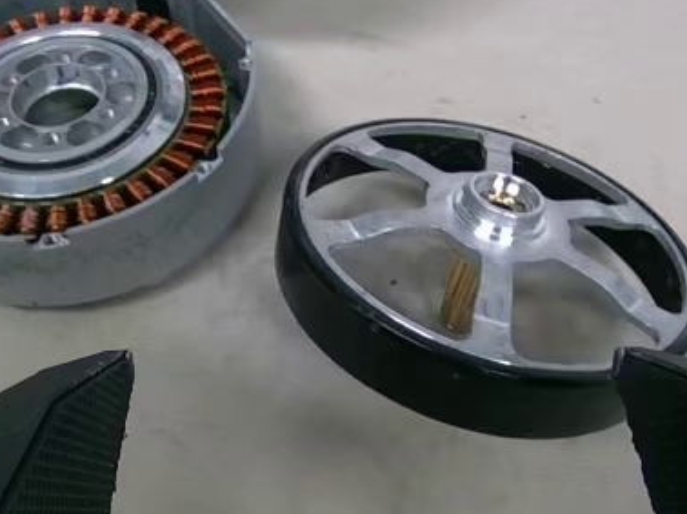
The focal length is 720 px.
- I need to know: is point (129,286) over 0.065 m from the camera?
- Yes.
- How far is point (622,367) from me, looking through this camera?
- About 0.102 m from the camera.
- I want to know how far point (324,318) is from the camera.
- Depth: 0.128 m.
